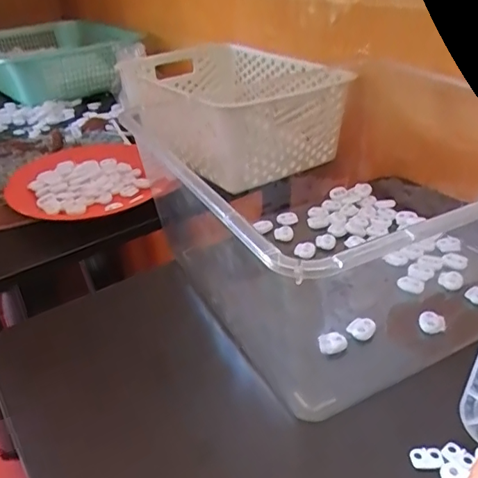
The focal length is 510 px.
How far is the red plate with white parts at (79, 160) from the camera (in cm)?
64.6
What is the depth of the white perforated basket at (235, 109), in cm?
73.7
